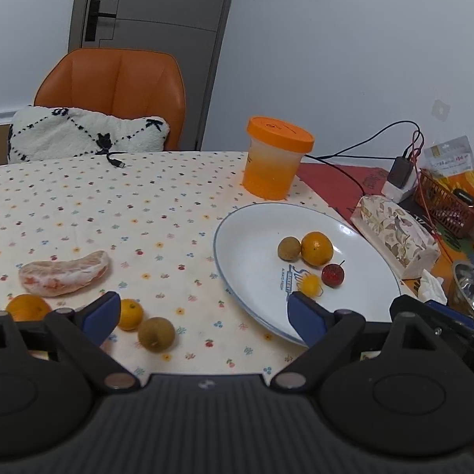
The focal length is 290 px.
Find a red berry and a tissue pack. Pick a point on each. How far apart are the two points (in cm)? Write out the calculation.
Red berry: at (333, 274), depth ≈ 28.4 cm
Tissue pack: at (397, 230), depth ≈ 33.9 cm
Gap across the image ≈ 13.6 cm
Depth gap = 33.9 - 28.4 = 5.5 cm
Distance = sqrt(gap across the image^2 + depth gap^2) = sqrt(13.6^2 + 5.5^2) = 14.7 cm
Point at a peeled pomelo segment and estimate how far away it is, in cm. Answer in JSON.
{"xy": [64, 274], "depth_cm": 22.0}
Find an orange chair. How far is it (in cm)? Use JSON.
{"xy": [115, 93], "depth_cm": 81.0}
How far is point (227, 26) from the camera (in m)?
1.424
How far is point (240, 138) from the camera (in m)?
1.509
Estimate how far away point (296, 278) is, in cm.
29.4
